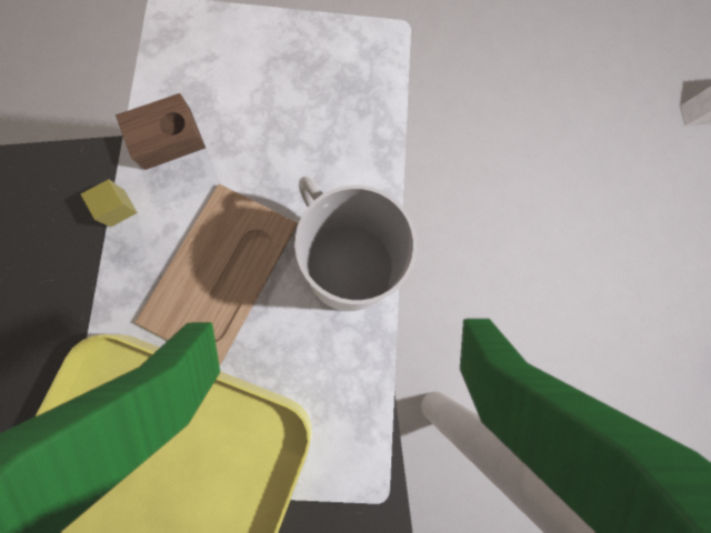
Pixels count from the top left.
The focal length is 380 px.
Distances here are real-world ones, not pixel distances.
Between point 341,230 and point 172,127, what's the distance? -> 207mm
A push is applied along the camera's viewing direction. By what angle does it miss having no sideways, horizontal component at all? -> 10°
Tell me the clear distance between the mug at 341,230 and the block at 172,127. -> 127mm
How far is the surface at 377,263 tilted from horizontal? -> 0°
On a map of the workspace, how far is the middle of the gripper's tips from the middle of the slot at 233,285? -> 113mm
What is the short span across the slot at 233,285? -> 33mm
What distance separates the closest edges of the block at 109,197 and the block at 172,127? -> 29mm
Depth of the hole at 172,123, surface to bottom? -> 15mm
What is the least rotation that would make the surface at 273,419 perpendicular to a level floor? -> 90°
